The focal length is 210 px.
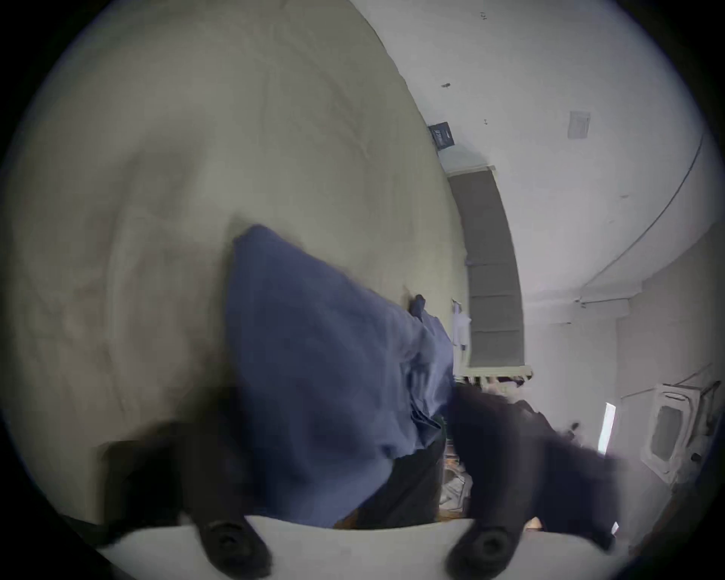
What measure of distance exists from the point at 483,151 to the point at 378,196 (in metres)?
1.30

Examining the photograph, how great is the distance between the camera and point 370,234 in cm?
18.5

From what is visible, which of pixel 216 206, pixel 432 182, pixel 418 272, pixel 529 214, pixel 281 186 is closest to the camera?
pixel 216 206

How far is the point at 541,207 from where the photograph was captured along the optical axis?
1.33 m

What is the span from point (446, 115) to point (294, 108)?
3.830ft

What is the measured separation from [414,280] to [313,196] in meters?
0.20

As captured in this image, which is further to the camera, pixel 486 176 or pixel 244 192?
pixel 486 176

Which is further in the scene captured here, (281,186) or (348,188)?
(348,188)

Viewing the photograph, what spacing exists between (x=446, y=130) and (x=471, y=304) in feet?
3.12

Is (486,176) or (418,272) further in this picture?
(486,176)

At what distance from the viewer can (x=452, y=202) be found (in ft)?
3.16

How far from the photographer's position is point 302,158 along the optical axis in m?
0.11

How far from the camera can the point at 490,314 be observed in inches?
34.34

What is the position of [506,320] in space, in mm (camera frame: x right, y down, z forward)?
(659, 133, 834)

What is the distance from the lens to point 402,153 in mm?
310

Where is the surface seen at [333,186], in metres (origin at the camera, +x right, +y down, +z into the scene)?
(-0.021, -0.073, 0.137)

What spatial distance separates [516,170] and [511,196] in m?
0.30

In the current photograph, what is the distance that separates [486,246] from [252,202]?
3.656 feet

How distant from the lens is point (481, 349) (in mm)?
855

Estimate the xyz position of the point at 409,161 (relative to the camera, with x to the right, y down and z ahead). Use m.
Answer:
(0.088, -0.244, 0.349)

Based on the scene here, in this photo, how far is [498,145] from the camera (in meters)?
0.92

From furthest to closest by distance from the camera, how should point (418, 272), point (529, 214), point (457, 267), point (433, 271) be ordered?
1. point (529, 214)
2. point (457, 267)
3. point (433, 271)
4. point (418, 272)

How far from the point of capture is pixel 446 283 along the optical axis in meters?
0.57
